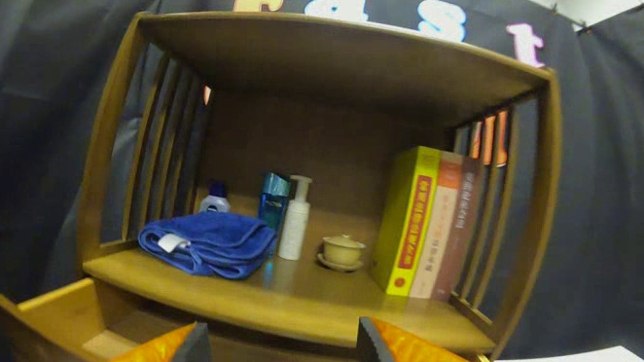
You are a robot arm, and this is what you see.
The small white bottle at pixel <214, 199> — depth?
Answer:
63.6 cm
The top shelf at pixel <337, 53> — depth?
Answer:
44.4 cm
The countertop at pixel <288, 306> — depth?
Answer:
37.3 cm
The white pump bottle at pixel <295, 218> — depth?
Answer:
63.0 cm
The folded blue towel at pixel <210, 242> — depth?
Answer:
43.8 cm
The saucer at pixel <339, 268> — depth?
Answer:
58.3 cm
